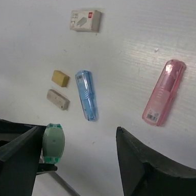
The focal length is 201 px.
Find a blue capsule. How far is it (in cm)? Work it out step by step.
Position in the image: (87, 95)
Endpoints: (82, 70), (91, 121)
Size in pixels = sqrt((91 - 82)**2 + (121 - 70)**2) = 52 px
Real size ~ 8.4 cm
Depth = focal length * real size / size in pixels = 201 * 8.4 / 52 = 32.5 cm
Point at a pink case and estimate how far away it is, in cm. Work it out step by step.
Position in the image: (164, 92)
Endpoints: (150, 124), (177, 60)
Size in pixels = sqrt((177 - 150)**2 + (124 - 60)**2) = 69 px
Real size ~ 8.5 cm
Depth = focal length * real size / size in pixels = 201 * 8.5 / 69 = 24.8 cm
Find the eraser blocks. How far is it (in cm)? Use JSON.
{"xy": [57, 99], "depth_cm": 38.0}
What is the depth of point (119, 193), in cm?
30.5
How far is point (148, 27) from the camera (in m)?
0.264
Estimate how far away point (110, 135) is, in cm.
31.2
